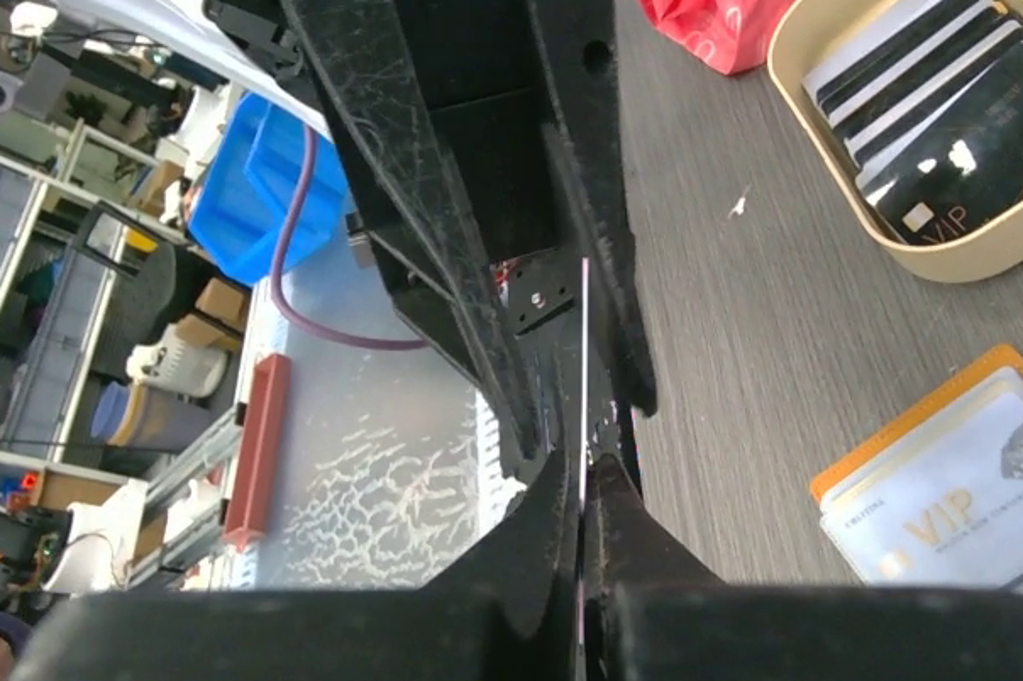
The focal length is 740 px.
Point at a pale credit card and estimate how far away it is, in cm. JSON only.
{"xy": [971, 503], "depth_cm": 26.9}
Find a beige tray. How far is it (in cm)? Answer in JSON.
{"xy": [981, 258], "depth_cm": 29.4}
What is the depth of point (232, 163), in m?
0.859
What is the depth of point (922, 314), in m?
0.331
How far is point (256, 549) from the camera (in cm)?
72.4
